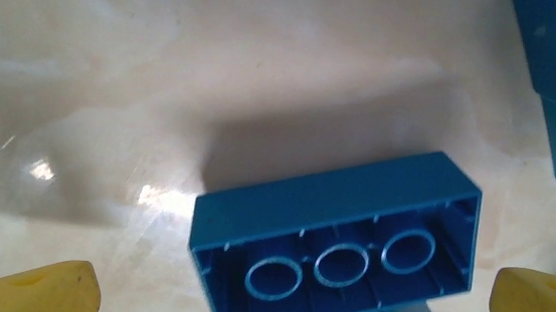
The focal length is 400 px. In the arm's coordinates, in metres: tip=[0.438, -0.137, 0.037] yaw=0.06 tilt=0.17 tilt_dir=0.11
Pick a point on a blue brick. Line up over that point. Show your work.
Blue brick: pixel (297, 252)
Going straight down, the gripper lands at: (295, 283)
Error right in the picture ≈ 0.001 m
Error up in the picture ≈ 0.009 m
Picture right, in the arm's axes = (cos(yaw), sin(yaw)) = (cos(0.06), sin(0.06)) = (0.998, 0.060)
Picture up, in the arm's axes = (-sin(yaw), cos(yaw)) = (-0.060, 0.998)
Move = error right · picture right + error up · picture up = 0.001 · (0.998, 0.060) + 0.009 · (-0.060, 0.998) = (0.000, 0.009) m
Target = tip + move = (0.438, -0.137) + (0.000, 0.009) = (0.438, -0.128) m
Length of the move = √(0.000² + 0.009²) = 0.009 m
Lined up before moving (within 0.02 m)? 0.009 < 0.02, so yes
